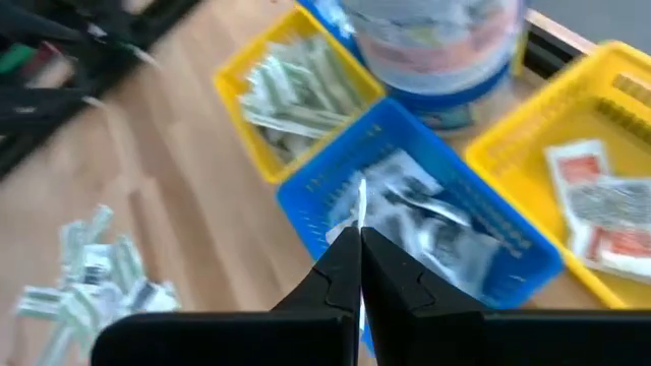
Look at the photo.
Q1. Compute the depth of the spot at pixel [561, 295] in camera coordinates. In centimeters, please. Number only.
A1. 20.8

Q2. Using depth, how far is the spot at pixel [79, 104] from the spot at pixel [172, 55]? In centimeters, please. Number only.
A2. 17.4

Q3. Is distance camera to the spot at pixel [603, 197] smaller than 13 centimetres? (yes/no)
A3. no

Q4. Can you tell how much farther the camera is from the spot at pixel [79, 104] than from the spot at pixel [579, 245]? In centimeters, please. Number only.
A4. 29.9

